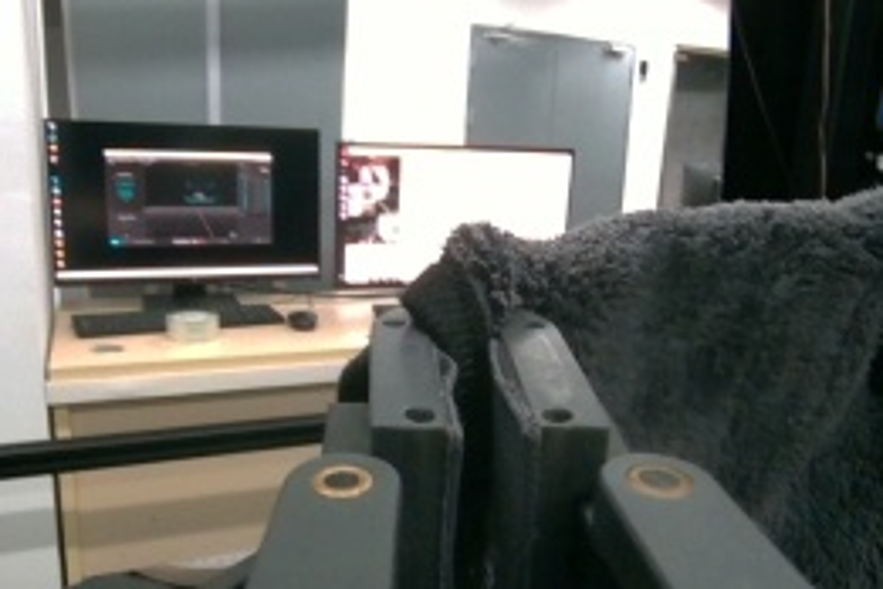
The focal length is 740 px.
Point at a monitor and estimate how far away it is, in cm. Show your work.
Pixel: (414, 187)
Endpoints: (336, 214), (566, 214)
Span in the image = 566 - 336 = 230 px
Physical span ≈ 60.7 cm
Distance = focal length × physical span / span in the image = 740 × 60.7 / 230 = 195.3 cm
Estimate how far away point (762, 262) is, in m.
0.139
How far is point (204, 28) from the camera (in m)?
1.820
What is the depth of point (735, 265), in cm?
13.6
